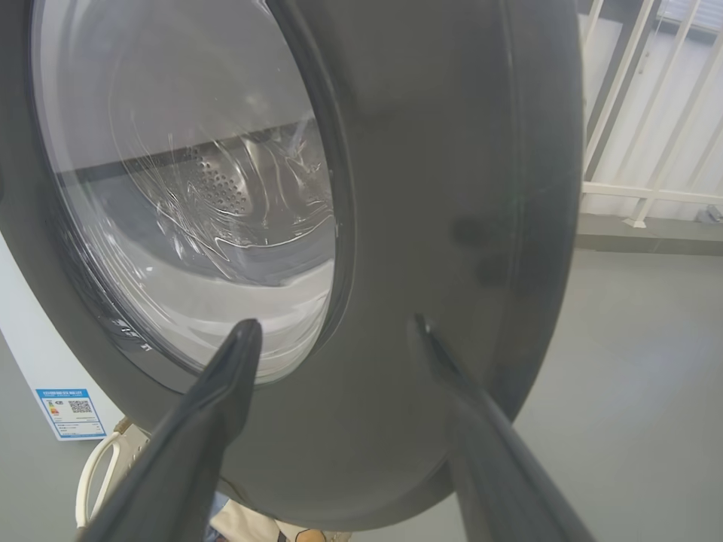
I'd like the distance from the camera to the spot at pixel <596, 220>. Answer in meters.

roughly 1.56 meters

What depth would a depth sensor at the camera report for the spot at pixel <611, 379> (meters)?

roughly 0.83 meters

How much distance separates the camera from the spot at pixel <641, 446> (meters)?

roughly 0.68 meters

Give me the depth of the spot at pixel <712, 215>. Answer in meters.

roughly 1.58 meters

1 meter: is the spot at pixel <656, 157> farther than that from the camera? Reply YES or NO.

YES

For this image, determine the depth of the spot at pixel <717, 264>. Answer in meters.

roughly 1.49 meters

Estimate depth: the spot at pixel <644, 282>. Answer in meters.

roughly 1.27 meters

What's the as-the-crow-flies distance from the spot at pixel <596, 220> to the spot at pixel <641, 446> (meters)?

roughly 1.12 meters

